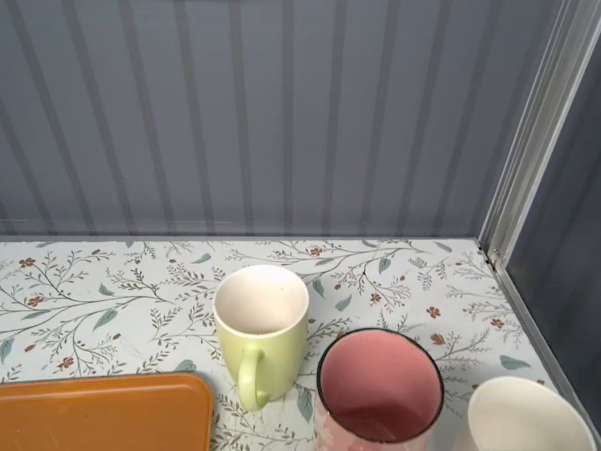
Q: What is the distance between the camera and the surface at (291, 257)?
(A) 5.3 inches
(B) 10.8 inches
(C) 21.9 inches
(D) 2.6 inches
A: C
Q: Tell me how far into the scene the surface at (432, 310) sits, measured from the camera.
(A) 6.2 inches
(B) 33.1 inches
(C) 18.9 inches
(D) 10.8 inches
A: C
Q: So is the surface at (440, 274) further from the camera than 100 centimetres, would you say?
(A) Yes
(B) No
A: B
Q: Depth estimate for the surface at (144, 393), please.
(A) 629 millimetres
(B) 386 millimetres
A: B
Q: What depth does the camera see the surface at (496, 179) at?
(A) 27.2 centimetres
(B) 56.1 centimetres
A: B
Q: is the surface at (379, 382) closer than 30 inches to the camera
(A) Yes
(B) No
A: A
